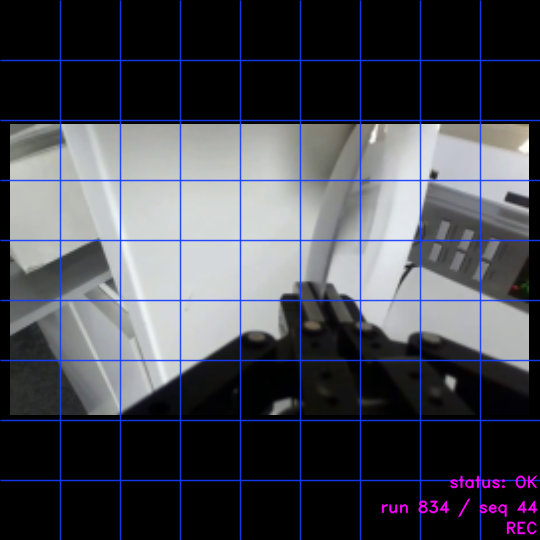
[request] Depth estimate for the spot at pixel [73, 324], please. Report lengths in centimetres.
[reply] 61.9 cm.
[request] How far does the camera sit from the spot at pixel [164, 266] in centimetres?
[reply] 30.6 cm.
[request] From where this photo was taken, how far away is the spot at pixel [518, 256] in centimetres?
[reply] 36.7 cm.
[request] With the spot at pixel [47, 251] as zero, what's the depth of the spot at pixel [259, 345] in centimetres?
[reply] -26.2 cm.
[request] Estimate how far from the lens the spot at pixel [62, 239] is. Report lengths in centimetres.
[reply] 38.5 cm.
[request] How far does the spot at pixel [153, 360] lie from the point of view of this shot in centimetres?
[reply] 36.0 cm.
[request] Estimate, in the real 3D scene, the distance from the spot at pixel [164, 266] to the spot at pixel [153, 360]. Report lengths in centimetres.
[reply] 10.5 cm.
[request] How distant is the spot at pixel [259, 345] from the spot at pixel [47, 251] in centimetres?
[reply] 34.6 cm.
